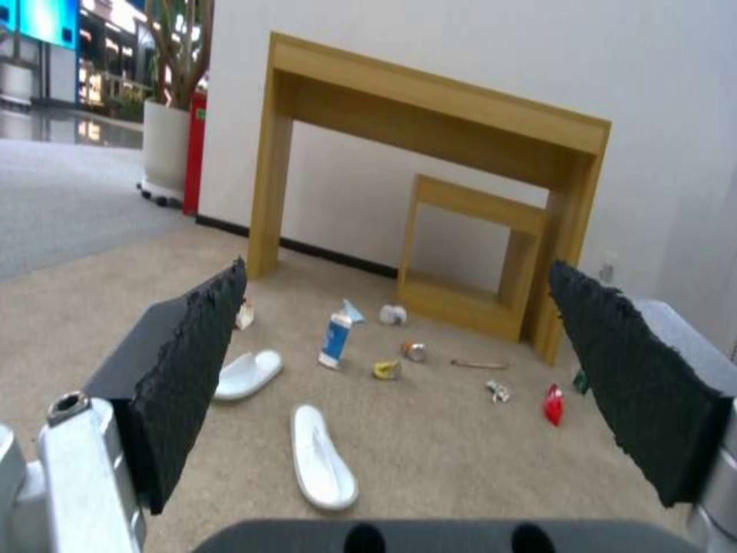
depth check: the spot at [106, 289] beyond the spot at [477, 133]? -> no
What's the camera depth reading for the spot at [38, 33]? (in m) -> 6.14
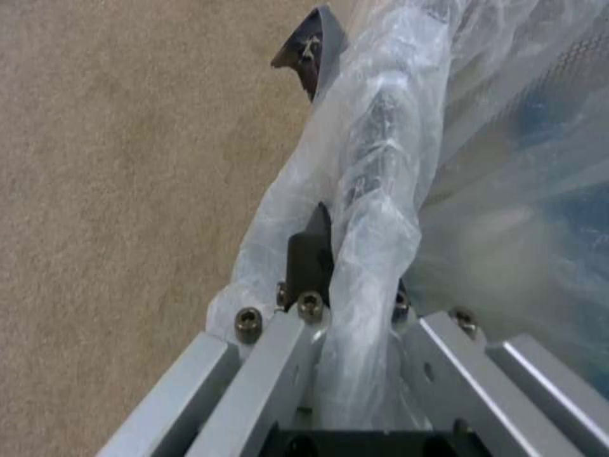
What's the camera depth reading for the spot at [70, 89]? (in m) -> 0.41
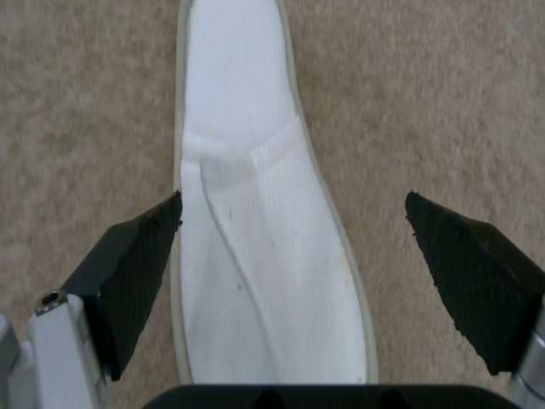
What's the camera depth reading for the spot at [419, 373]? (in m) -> 0.17
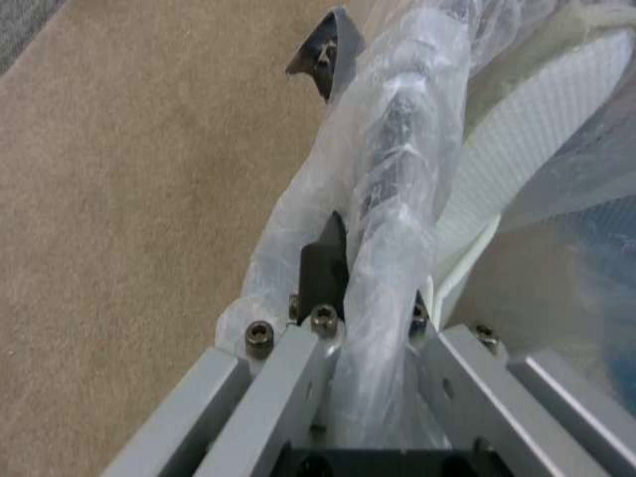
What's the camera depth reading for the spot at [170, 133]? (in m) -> 0.42
